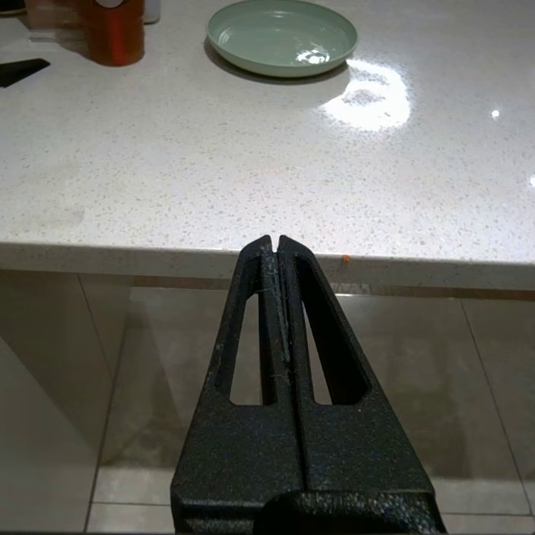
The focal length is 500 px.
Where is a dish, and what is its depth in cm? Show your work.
Location: (284, 38)
Edges: (208, 38), (357, 38)
Apparent size = 357 − 208 = 149 px
Physical size ≈ 19.7 cm
Distance from the camera = focal length × physical size / apparent size = 500 × 19.7 / 149 = 66.1 cm
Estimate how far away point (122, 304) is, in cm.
123.8
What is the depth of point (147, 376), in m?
1.294
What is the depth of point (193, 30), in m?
0.692
